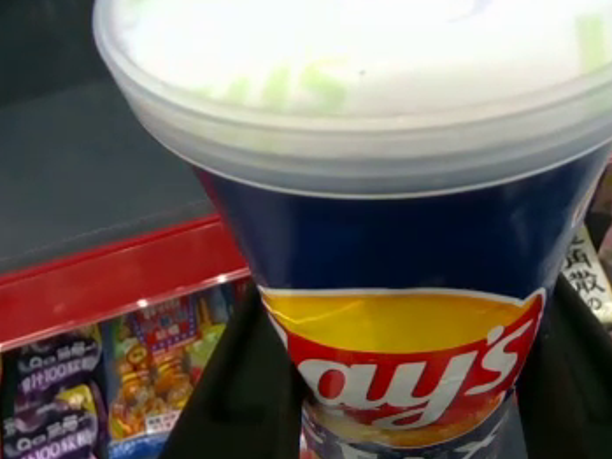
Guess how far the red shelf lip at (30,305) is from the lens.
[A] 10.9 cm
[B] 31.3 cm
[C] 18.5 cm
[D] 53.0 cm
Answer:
B
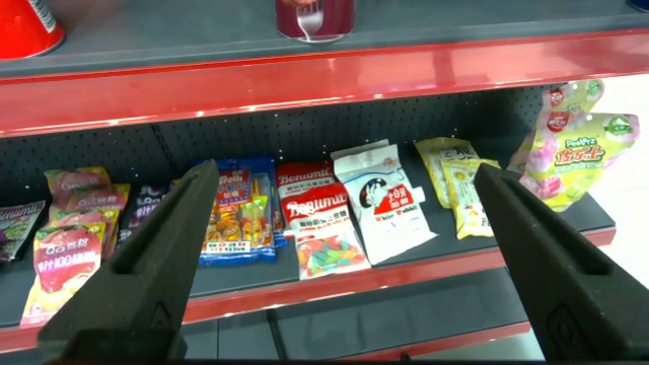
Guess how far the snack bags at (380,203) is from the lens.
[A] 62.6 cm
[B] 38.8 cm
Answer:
A
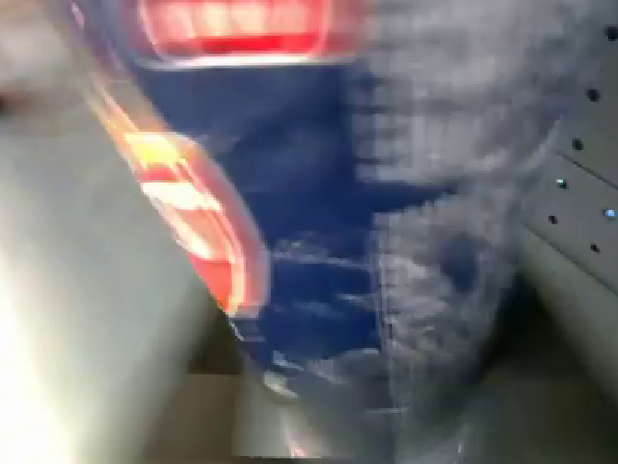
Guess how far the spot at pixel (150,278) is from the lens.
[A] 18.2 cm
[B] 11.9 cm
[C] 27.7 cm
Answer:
C
